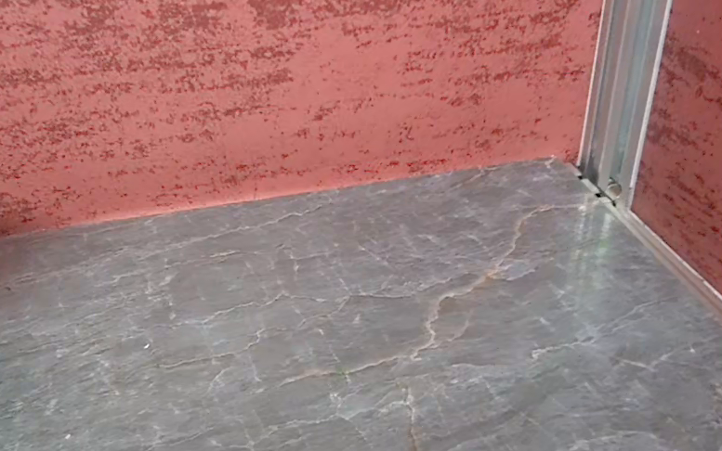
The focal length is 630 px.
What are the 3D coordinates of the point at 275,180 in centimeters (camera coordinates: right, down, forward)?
(-6.6, -2.9, 48.6)

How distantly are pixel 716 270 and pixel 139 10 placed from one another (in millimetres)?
406

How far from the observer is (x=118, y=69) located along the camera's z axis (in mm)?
427

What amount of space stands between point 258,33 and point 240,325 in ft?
0.64

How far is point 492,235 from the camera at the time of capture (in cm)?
39.8

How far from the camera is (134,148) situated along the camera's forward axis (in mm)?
454

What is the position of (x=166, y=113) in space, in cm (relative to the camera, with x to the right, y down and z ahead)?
(-13.5, -6.9, 44.6)

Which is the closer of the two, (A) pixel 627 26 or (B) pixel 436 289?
(B) pixel 436 289

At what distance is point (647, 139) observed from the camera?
19.20 inches

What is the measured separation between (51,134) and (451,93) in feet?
0.93

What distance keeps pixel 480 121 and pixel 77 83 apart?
0.29 meters

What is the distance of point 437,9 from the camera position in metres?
0.45

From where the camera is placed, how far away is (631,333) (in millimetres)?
313

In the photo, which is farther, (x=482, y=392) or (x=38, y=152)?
(x=38, y=152)

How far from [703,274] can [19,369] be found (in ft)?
1.41

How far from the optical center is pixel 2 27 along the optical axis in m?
0.40

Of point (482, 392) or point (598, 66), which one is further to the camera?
point (598, 66)

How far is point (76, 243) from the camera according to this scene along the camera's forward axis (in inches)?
16.46

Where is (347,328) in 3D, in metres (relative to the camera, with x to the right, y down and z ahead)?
(-0.008, 0.053, 0.330)

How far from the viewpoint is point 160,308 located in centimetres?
35.1

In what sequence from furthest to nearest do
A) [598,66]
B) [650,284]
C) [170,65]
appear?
[598,66] > [170,65] > [650,284]

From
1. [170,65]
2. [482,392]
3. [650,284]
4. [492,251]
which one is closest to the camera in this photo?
[482,392]

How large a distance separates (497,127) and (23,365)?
0.36 meters
